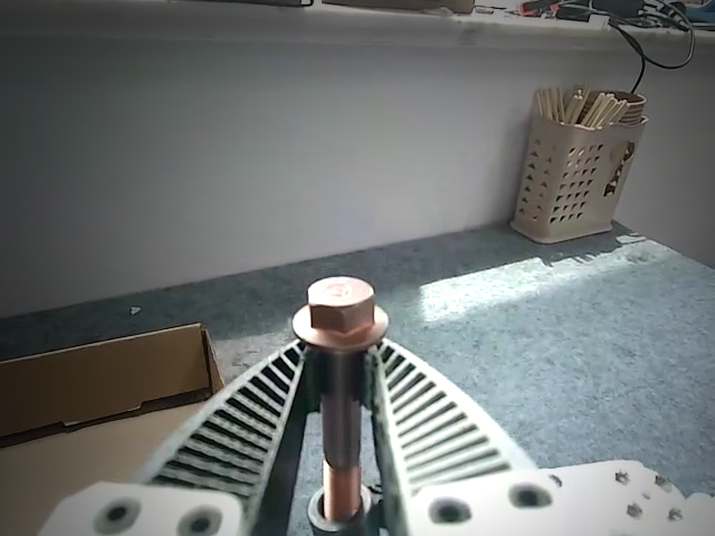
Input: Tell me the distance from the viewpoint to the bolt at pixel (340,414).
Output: about 4.7 in
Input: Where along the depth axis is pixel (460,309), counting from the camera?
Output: about 20.3 in
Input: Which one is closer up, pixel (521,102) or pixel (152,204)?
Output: pixel (152,204)
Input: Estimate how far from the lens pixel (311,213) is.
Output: about 21.8 in
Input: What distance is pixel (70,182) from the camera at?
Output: about 16.8 in
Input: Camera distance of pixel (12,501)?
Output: about 11.8 in
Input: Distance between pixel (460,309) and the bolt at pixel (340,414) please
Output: about 16.1 in
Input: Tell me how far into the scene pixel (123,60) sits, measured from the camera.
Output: about 15.9 in
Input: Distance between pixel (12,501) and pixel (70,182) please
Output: about 9.9 in
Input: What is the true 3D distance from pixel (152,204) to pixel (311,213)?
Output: about 6.4 in
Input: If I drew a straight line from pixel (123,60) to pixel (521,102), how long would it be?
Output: about 17.6 in
